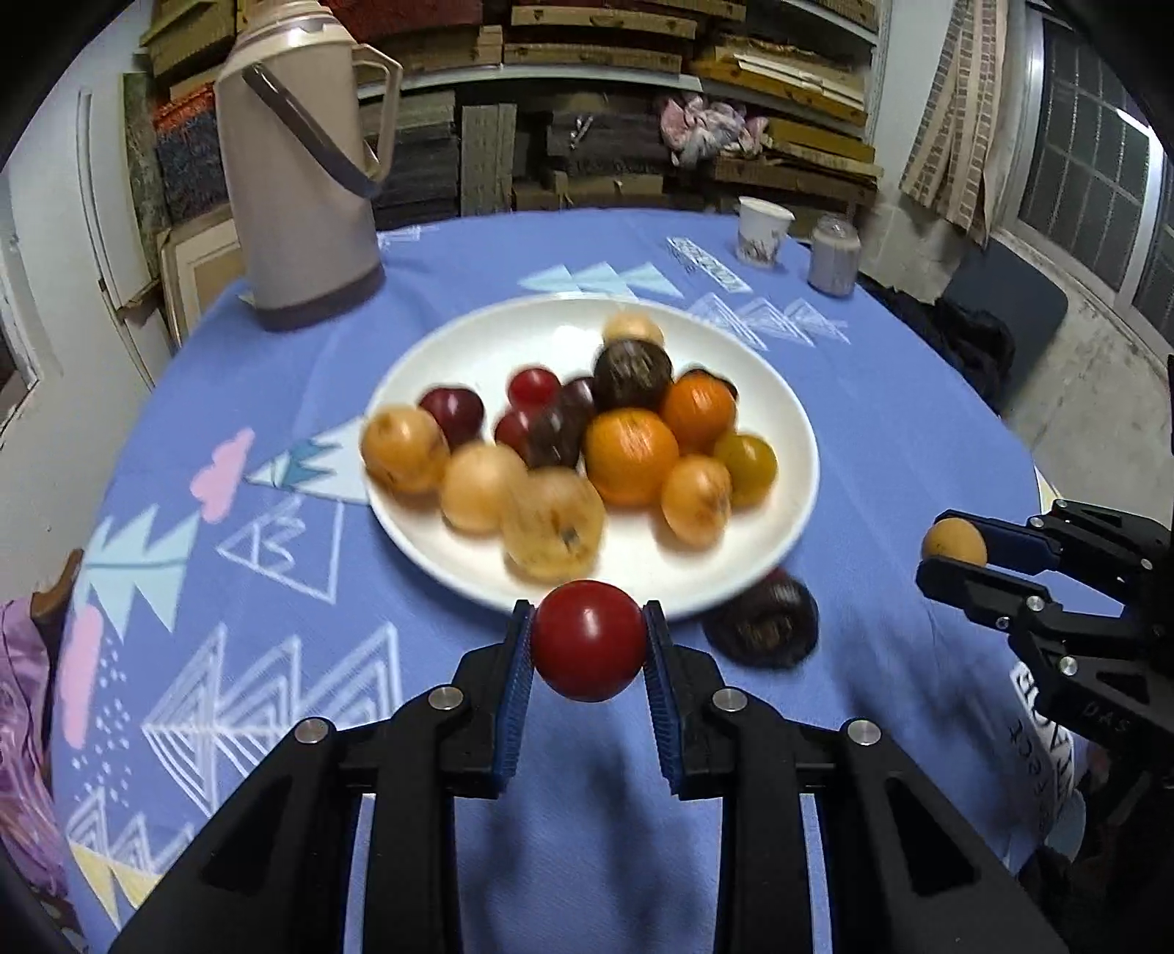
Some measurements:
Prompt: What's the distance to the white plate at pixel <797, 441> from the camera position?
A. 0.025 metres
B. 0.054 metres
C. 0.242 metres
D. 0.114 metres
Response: C.

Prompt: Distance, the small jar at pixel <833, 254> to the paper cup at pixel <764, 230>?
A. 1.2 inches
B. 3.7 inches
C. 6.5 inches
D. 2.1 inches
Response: B.

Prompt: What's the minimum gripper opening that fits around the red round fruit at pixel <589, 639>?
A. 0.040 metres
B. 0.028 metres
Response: B.

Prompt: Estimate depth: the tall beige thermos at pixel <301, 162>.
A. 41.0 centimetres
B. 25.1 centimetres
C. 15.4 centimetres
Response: B.

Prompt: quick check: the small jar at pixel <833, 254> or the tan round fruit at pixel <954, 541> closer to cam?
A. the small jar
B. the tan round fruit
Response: B.

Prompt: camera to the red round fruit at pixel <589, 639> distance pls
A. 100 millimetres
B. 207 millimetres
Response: A.

